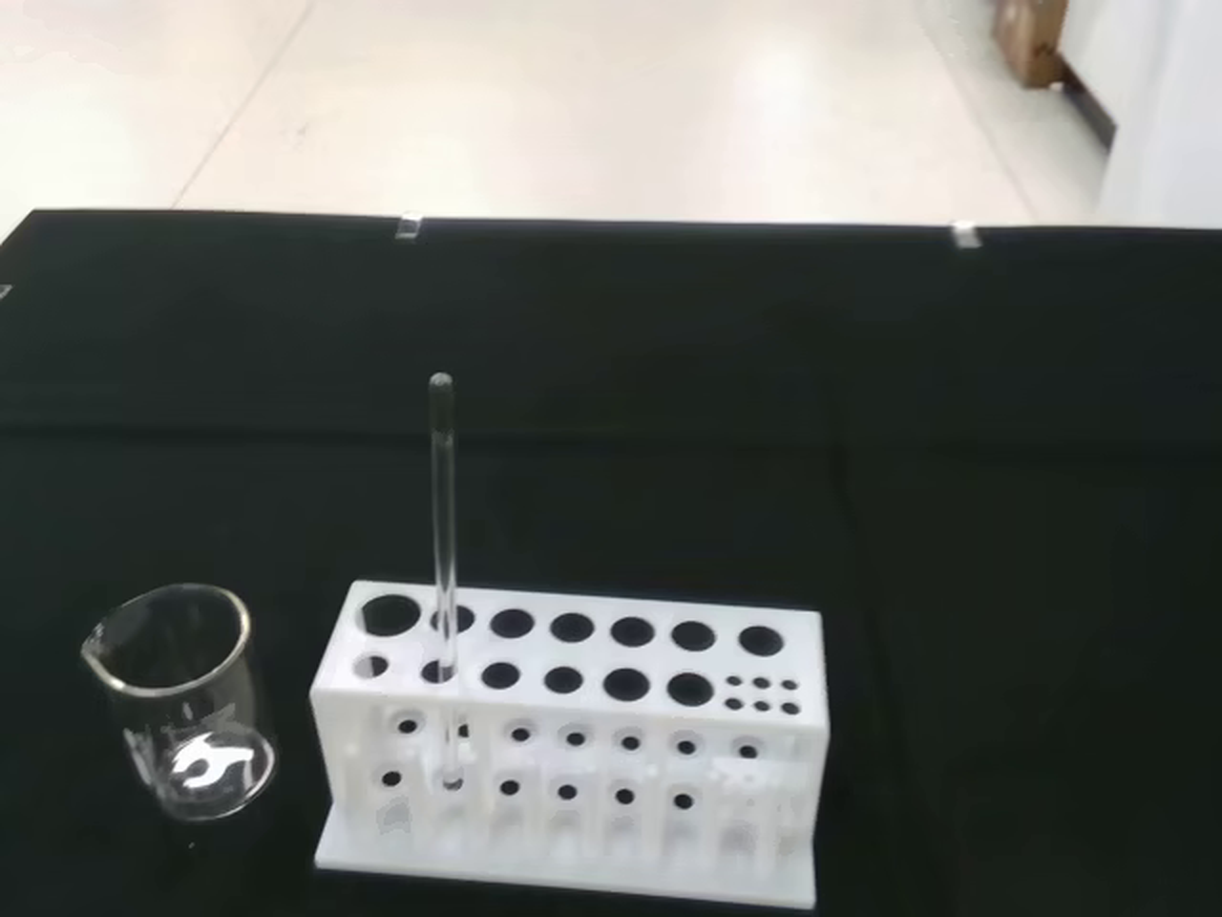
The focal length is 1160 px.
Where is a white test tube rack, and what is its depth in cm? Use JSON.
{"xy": [573, 757], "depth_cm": 52.6}
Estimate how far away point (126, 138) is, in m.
2.430
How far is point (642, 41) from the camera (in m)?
2.896
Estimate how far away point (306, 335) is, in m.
0.905
